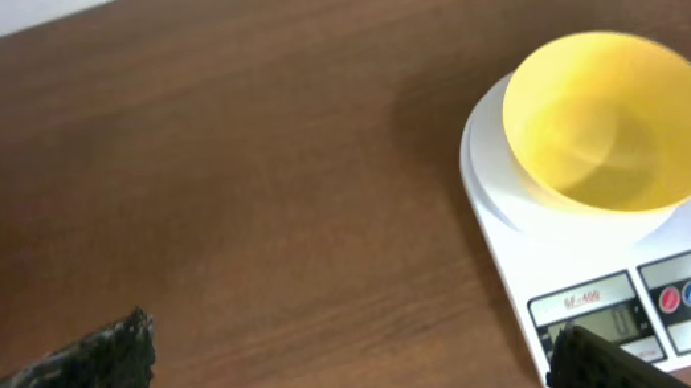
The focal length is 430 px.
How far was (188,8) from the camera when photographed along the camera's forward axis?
45.5 centimetres

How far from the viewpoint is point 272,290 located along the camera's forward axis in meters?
0.33

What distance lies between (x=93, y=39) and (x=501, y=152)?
1.428ft

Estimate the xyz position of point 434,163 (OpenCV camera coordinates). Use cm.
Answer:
(7.1, -2.4, 34.0)

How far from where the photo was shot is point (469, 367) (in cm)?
28.1

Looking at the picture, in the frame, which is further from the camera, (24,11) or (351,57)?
(24,11)

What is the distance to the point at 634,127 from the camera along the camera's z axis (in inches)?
10.84

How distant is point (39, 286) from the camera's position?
0.36 meters

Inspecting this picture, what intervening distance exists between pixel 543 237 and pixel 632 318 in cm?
7.1

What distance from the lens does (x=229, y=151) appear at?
1.242 ft

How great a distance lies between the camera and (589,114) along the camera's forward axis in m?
0.28

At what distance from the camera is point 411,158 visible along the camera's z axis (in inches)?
13.59

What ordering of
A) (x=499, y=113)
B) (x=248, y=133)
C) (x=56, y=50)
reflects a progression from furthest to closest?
(x=56, y=50) → (x=248, y=133) → (x=499, y=113)

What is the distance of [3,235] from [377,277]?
0.34 metres

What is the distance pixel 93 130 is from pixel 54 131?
0.04 m

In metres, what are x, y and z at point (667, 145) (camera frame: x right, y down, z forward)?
(0.199, -0.030, 0.257)

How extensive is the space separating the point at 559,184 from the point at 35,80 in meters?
0.51

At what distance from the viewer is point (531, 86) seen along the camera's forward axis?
10.79 inches

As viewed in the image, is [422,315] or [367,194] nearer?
[422,315]

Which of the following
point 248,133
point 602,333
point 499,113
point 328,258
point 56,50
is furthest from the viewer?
point 56,50

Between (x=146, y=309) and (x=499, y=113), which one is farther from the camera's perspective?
(x=146, y=309)

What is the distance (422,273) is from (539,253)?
80 mm

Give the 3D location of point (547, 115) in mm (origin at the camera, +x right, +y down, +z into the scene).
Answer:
(139, -54, 290)
